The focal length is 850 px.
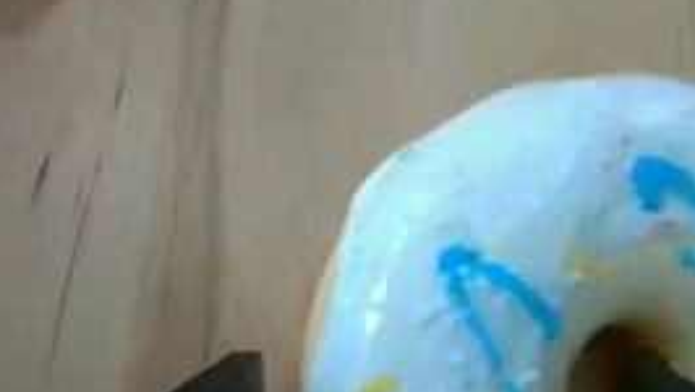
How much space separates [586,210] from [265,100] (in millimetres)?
53

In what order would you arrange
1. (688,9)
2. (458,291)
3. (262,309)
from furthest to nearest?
(688,9) > (262,309) > (458,291)

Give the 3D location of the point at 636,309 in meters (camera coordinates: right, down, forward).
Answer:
(0.036, 0.014, 0.103)

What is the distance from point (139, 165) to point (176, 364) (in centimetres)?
2.8

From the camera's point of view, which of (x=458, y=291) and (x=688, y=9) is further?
(x=688, y=9)

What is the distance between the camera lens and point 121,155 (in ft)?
0.395

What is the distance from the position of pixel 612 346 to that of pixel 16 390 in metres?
0.075

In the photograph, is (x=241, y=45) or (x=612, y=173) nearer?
(x=612, y=173)

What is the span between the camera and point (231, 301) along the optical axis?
11.8 centimetres

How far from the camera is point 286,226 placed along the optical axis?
0.406ft

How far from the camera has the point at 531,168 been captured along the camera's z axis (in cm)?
9.9

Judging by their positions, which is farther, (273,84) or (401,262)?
(273,84)

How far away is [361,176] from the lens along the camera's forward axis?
0.425 feet

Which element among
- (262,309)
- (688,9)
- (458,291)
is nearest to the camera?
(458,291)

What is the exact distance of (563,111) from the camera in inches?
4.09

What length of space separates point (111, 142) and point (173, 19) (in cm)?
2.2

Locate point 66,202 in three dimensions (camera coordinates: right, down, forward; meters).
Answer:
(-0.038, 0.001, 0.116)

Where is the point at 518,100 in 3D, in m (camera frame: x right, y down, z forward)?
(0.022, -0.012, 0.108)

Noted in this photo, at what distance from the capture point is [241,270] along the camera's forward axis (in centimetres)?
12.0

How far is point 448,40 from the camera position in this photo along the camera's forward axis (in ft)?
0.464

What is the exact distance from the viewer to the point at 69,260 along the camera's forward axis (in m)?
0.114
